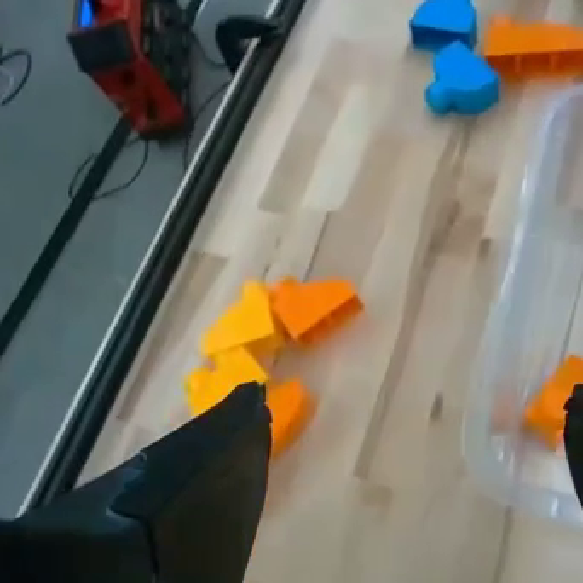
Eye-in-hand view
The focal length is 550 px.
Q1. Is the orange block at pixel <544, 415> within a radius of 680 millimeters around the gripper fingertips? (yes/no)
A1. yes

